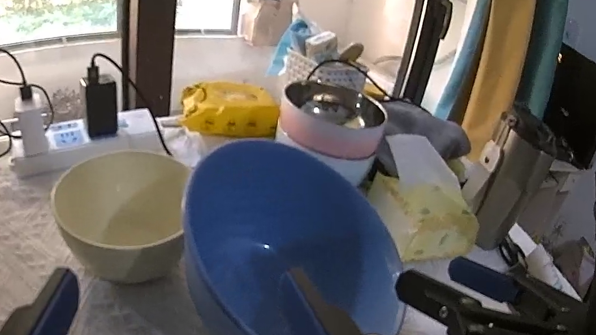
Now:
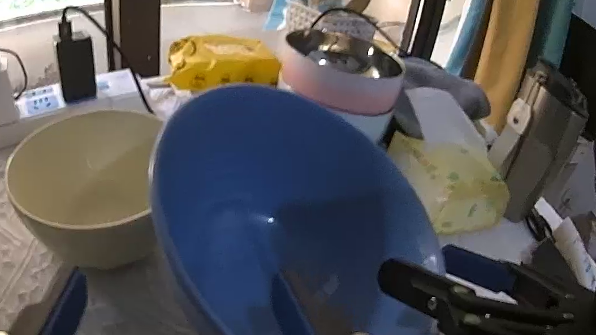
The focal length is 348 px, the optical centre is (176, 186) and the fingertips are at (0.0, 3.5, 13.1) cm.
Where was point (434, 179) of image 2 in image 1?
[407, 214]
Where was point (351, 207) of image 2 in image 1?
[332, 238]
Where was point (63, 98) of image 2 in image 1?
[88, 134]
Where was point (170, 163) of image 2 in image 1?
[195, 202]
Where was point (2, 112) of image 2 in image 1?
[34, 144]
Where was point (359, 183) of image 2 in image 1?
[341, 221]
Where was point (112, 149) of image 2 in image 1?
[137, 183]
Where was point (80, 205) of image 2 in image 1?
[116, 229]
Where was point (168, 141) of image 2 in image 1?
[195, 185]
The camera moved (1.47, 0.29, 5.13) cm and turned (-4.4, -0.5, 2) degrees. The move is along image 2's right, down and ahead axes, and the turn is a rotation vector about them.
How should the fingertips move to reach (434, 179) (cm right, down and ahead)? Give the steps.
In image 1: (407, 214)
Lens distortion: too large to triangulate
Estimated depth ~ 21.8 cm
Right of the camera ~ 20.3 cm
Down from the camera ~ -0.5 cm
From the fingertips = (right, down, depth) - fingertips = (20.3, -0.5, 21.8) - (0.0, 3.5, 13.1) = (20.3, -4.0, 8.7) cm
Is that point where the fingertips would close? no
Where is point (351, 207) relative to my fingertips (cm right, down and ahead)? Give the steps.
In image 1: (332, 238)
Lens distortion: significant, but it mostly cancels in the depth
Without the rotation = (332, 238) rotated by (4.4, 0.5, -2) degrees = (336, 206)
Disparity in x = 336 - 351 = -15 px
Pixels from centre = 336 - 176 = 160 px
Depth = (focal length * move right - pixels from centre * move ahead) / disparity = (348 * 1.47 - 160 * 5.13) / (-15) = (511.56 - 820.8) / (-15) = -309.24 / (-15) = 20.6 cm
Right of the camera ~ 11.4 cm
Down from the camera ~ 1.4 cm
From the fingertips = (right, down, depth) - fingertips = (11.4, 1.4, 20.6) - (0.0, 3.5, 13.1) = (11.4, -2.1, 7.5) cm
Is that point where the fingertips would close? no
